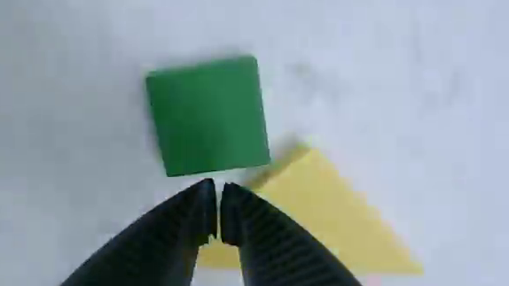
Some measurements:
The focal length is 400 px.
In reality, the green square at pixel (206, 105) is 4 cm wide.
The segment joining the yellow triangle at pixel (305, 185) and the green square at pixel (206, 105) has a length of 5 cm.
